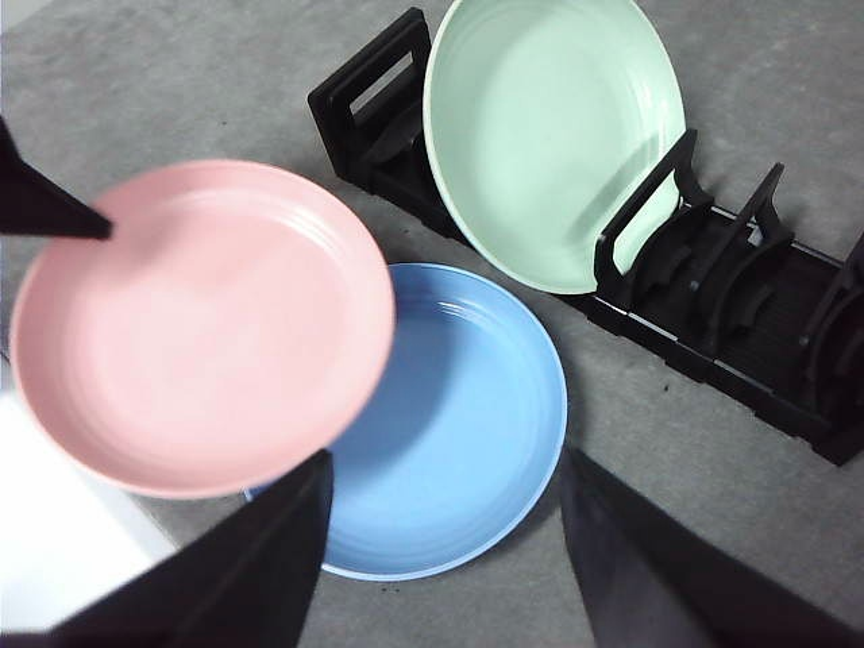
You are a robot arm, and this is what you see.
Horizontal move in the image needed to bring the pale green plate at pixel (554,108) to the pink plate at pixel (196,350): left.
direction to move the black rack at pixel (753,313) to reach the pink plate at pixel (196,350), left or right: left
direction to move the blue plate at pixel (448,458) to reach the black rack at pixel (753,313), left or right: right
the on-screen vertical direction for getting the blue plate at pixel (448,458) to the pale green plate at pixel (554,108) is up
